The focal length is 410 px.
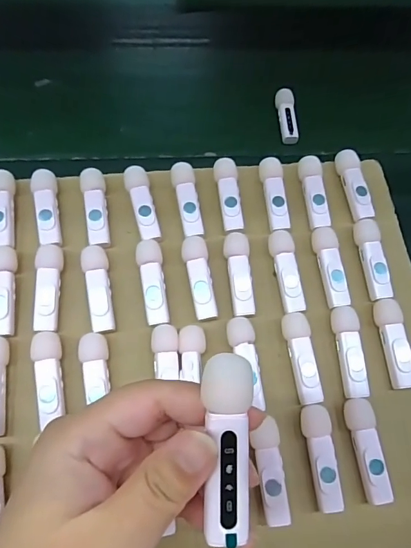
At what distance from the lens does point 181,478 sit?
14.0cm

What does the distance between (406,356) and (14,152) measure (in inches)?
15.54

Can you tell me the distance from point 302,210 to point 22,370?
248mm

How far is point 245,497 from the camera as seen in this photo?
0.483 ft

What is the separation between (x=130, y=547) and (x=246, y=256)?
212 mm

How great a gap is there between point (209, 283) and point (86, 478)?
17.4cm

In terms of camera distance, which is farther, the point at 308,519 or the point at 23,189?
the point at 23,189

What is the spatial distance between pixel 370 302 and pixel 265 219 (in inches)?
4.11

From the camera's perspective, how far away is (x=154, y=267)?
30.3 cm

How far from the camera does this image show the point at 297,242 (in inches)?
13.19

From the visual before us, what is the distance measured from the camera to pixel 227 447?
0.15 metres

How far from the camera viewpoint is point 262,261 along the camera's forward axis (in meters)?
0.33

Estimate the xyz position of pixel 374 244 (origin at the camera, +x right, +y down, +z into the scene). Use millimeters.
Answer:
(131, -23, 319)

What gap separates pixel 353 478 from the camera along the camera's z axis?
10.84 inches

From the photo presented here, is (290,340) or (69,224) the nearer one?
(290,340)

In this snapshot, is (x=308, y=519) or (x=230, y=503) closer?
(x=230, y=503)

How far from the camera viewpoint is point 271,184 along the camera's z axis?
13.22 inches

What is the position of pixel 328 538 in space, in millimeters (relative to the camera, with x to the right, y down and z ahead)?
(79, 169, 264)

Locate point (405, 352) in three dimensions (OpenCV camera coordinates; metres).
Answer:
(0.141, 0.055, 0.291)

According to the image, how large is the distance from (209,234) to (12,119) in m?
0.25

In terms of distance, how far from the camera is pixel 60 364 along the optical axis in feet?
0.94

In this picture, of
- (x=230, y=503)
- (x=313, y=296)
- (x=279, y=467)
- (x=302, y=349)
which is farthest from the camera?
(x=313, y=296)

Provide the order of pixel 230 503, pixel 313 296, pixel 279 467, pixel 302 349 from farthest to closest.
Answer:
pixel 313 296
pixel 302 349
pixel 279 467
pixel 230 503
